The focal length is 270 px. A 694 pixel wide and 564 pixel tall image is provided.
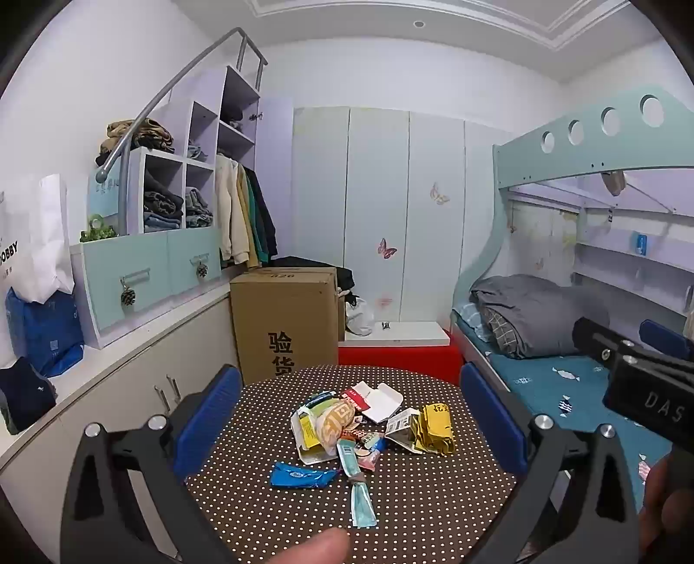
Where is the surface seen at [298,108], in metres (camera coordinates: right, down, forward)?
(-0.346, -1.254, 1.515)

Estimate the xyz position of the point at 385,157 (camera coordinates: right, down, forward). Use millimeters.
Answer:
(244, -867, 1588)

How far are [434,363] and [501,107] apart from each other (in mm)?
1952

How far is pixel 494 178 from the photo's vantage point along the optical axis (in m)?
1.56

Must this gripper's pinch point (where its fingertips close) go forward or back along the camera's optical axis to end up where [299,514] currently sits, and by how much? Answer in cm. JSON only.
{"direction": "forward", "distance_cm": 12.9}

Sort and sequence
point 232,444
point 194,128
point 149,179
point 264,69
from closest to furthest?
point 232,444 → point 149,179 → point 194,128 → point 264,69

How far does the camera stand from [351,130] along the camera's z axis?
1550 mm

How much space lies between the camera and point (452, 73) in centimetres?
138.9

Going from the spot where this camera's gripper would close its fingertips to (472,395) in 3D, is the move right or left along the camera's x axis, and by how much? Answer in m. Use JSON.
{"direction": "right", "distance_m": 0.053}

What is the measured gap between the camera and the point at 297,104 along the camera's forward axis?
4.963 feet

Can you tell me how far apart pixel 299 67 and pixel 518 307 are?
7.104ft

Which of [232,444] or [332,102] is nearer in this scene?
[232,444]

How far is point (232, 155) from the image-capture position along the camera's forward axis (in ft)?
4.93

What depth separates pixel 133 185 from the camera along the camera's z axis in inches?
23.69

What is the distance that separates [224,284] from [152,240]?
0.54m

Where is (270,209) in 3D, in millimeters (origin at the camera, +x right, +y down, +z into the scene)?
(-504, -513, 1606)

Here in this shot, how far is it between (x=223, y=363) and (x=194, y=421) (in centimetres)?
111.7

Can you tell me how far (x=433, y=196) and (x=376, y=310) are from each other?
87.3 centimetres

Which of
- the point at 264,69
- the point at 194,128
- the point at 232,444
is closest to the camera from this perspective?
the point at 232,444

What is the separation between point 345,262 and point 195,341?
1130 millimetres

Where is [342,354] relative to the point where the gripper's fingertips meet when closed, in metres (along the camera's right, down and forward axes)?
(-0.038, 0.340, 1.385)

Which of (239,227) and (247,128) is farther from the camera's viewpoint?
(247,128)

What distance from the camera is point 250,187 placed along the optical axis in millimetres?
1304

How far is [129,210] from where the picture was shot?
24.35 inches

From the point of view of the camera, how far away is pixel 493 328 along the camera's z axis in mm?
1260

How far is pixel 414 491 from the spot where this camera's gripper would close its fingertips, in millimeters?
322

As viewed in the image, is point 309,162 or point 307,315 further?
point 309,162
